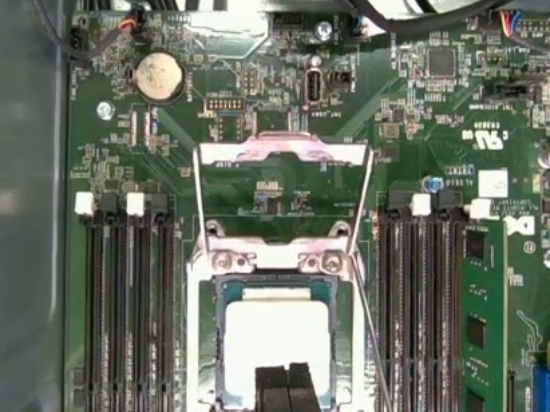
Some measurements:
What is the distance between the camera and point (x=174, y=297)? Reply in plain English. I'd estimate 22.7 centimetres.
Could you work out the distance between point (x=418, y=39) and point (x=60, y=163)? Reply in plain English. Somewhere around 16.3 centimetres.
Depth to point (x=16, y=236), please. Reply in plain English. Around 18.4 centimetres.
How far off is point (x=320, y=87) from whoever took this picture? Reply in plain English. 21.6 centimetres from the camera.
